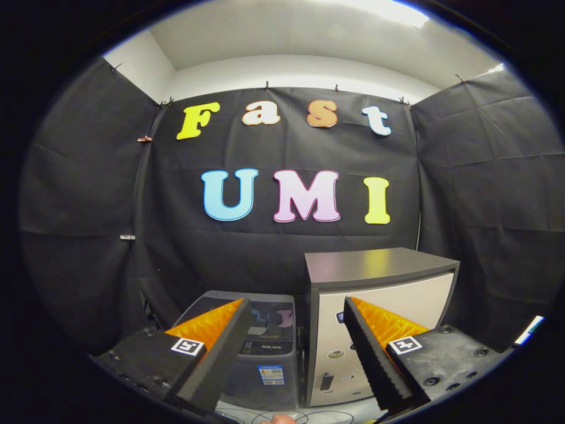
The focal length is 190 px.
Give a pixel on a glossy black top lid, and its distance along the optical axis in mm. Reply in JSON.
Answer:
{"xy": [273, 327], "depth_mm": 506}

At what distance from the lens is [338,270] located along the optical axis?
16.49 inches

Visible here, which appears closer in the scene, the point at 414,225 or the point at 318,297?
the point at 318,297

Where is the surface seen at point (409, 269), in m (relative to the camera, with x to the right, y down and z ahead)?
(0.287, 0.148, 0.350)

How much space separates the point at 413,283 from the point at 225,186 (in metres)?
0.976

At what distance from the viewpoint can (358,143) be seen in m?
1.031

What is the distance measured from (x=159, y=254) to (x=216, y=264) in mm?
397

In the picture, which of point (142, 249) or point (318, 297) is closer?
point (318, 297)

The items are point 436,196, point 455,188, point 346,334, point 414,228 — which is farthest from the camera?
point 414,228

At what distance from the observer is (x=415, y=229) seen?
0.992m

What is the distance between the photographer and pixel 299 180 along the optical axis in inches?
40.08

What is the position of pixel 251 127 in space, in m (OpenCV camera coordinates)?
(-0.195, -0.580, 1.046)

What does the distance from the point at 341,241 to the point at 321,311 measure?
0.695 m

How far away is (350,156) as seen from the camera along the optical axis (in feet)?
3.366

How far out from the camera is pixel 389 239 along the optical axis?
0.991 metres

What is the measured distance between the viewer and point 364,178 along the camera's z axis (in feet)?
3.330

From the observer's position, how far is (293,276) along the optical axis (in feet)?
3.192

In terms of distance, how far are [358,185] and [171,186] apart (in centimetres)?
109.8
